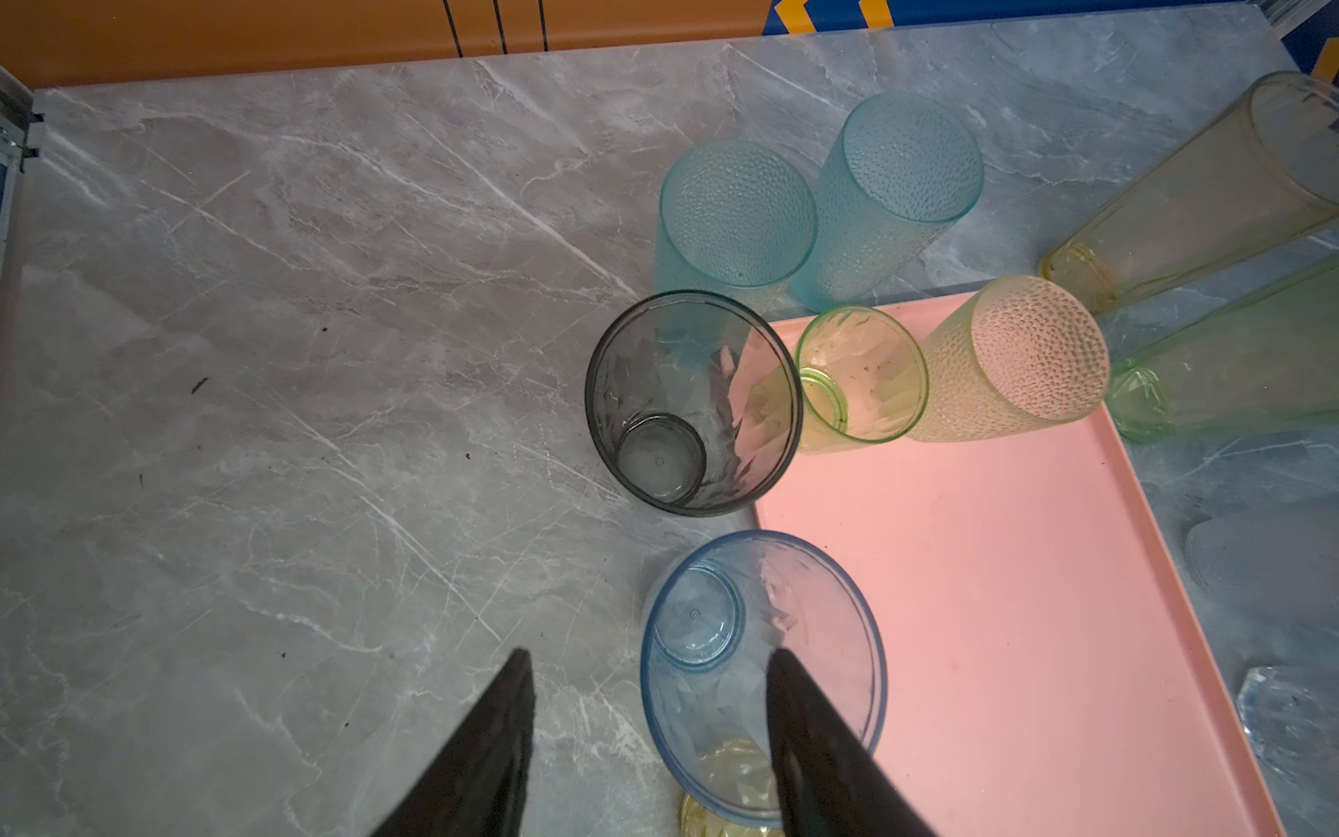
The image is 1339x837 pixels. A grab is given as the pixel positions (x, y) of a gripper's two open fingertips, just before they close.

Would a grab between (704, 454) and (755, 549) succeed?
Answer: Yes

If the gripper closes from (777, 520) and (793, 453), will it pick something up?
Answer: No

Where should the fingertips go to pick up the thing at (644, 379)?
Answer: [[663, 548], [683, 478]]

